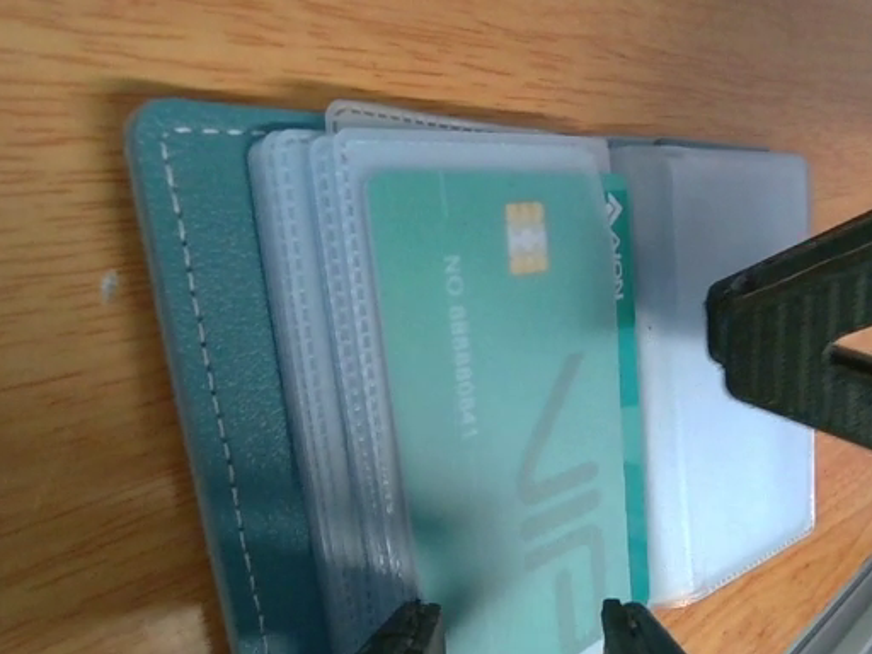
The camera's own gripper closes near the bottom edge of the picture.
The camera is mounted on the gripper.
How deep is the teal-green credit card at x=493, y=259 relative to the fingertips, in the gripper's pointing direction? 2.8 cm
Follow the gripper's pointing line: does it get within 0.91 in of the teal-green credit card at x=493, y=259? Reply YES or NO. NO
